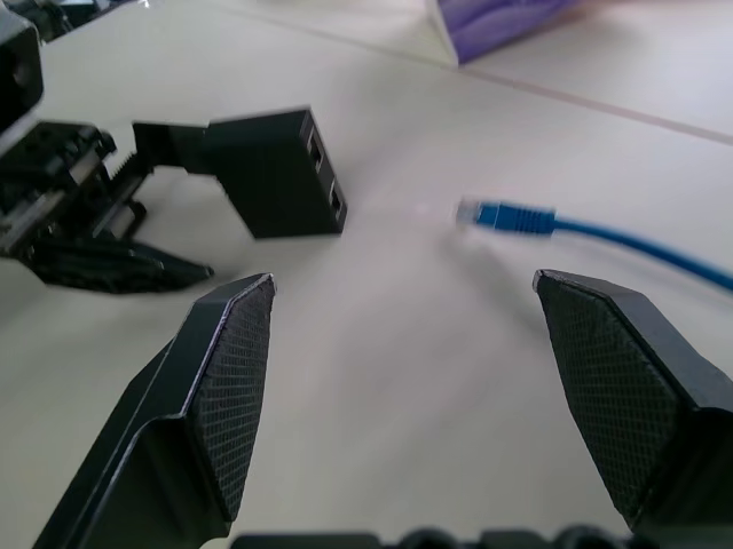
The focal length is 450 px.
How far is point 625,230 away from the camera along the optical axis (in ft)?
0.564

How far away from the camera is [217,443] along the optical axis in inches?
2.58

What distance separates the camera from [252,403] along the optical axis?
0.081m

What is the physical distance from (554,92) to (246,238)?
18.6 cm

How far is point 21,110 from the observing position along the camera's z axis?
17.2cm

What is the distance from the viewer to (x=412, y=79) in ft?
0.979

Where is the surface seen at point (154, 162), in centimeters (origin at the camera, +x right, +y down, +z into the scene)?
(-10.5, -5.7, 22.9)

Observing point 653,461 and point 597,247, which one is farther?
point 597,247

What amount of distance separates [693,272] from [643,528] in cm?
11.5

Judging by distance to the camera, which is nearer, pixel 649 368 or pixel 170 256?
pixel 649 368

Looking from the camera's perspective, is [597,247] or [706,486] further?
[597,247]

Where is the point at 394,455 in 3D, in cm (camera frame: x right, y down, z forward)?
(1.1, 5.7, 14.1)

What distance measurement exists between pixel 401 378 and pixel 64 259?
5.63 inches

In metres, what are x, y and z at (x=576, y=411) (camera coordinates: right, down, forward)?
(0.041, 0.026, 0.085)

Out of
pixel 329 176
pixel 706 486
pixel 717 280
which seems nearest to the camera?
pixel 706 486

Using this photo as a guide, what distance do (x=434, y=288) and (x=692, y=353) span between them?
0.388ft

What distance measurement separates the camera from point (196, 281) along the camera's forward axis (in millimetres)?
192

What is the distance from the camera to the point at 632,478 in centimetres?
6.8

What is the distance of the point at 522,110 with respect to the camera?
24.5 centimetres

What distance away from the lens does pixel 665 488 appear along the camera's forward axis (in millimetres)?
63

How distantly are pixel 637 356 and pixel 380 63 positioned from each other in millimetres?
302

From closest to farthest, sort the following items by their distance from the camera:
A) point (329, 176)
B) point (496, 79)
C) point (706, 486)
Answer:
1. point (706, 486)
2. point (329, 176)
3. point (496, 79)

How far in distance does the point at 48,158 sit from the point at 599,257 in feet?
0.726
